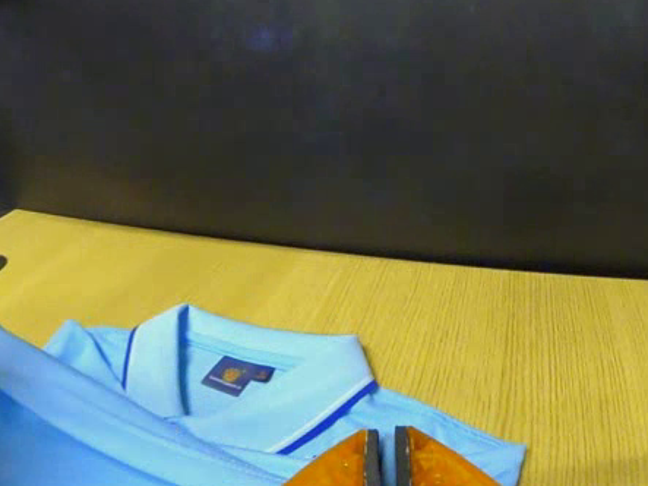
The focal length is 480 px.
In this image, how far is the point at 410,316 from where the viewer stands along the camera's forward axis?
0.343 m

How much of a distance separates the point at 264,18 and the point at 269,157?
13.2 cm

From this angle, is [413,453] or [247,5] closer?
[413,453]

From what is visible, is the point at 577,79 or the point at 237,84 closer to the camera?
the point at 577,79

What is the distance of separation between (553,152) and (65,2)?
1.530ft

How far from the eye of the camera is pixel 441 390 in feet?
0.891

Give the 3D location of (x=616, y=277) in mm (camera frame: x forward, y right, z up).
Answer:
(351, 254, -37)

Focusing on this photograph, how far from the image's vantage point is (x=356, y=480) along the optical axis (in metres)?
0.108

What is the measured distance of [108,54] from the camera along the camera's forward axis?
0.369 meters

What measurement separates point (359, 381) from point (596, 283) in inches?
8.85

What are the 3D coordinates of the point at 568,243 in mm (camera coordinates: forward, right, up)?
(348, 200, -2)

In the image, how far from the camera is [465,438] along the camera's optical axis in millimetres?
230

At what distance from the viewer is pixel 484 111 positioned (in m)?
0.311

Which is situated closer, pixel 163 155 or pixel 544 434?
pixel 544 434

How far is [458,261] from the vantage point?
39.4cm

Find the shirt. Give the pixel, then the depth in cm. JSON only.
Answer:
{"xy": [50, 470], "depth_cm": 20.9}

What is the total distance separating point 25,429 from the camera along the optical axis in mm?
235

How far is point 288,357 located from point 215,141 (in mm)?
219
